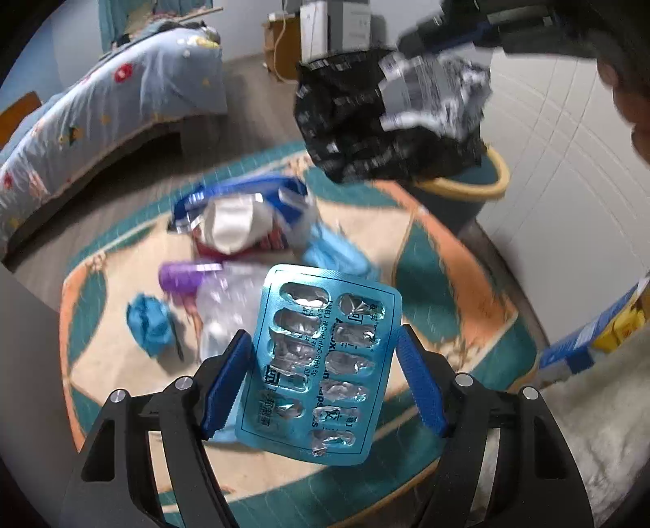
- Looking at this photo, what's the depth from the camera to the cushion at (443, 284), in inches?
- 8.7in
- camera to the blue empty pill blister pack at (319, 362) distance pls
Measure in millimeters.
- 107mm
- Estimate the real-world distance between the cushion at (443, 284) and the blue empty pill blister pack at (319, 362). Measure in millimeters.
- 165mm
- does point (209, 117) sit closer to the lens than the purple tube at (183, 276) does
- no
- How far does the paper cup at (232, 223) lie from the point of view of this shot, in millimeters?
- 192mm
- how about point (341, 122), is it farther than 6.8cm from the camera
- yes
